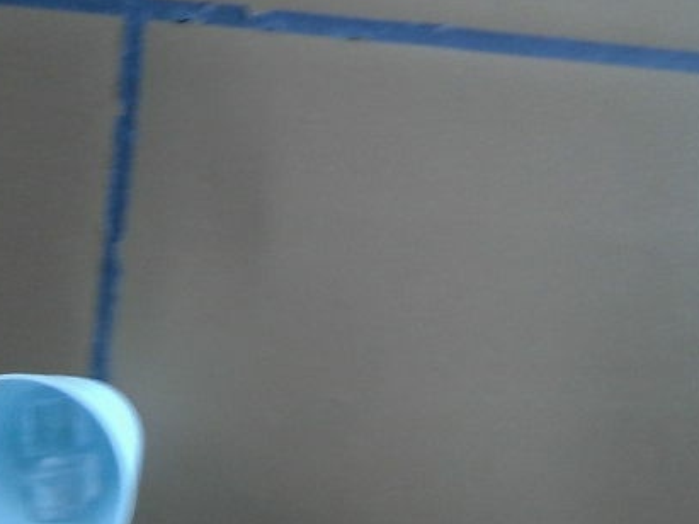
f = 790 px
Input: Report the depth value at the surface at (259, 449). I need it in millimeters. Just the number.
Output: 343
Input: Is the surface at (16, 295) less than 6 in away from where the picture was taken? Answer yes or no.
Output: No
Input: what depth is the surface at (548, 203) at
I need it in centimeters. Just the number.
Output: 36.1
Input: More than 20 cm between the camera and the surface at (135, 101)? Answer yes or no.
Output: Yes
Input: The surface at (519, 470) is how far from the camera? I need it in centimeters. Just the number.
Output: 35.5
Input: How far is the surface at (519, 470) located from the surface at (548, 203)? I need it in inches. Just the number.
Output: 4.8
